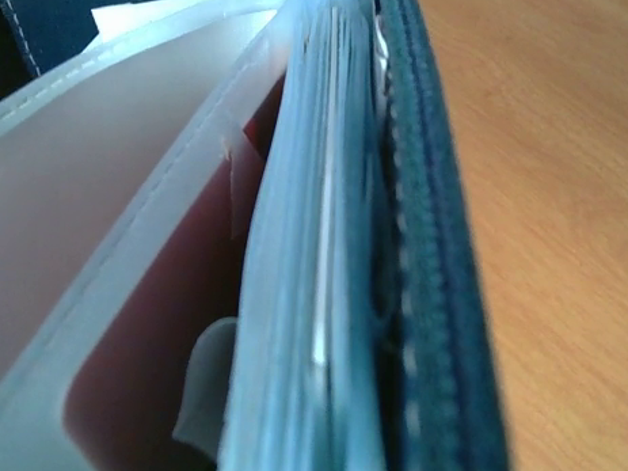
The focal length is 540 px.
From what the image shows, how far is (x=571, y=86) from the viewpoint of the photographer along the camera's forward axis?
425mm

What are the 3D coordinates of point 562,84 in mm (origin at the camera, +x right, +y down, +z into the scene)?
(207, -126, 428)

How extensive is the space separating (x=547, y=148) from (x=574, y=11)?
13.2 cm

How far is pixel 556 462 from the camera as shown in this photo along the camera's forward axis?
36.1cm

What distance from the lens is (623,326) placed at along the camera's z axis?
0.366 m

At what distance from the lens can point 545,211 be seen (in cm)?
40.7

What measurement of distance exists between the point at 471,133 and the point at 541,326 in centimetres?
16.8

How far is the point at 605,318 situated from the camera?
1.220 ft

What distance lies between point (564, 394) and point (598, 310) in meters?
0.064

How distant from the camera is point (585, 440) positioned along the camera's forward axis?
358mm

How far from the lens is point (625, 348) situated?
0.363m

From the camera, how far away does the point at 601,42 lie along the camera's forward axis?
1.392ft

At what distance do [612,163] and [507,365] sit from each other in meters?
0.174

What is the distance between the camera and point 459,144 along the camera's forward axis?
1.470 ft

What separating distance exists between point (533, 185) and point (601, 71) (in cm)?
11.3

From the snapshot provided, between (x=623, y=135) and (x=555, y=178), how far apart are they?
0.062 metres

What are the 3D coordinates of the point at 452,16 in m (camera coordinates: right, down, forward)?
(0.130, -0.206, 0.484)

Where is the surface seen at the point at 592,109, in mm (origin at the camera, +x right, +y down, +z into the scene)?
(225, -102, 414)
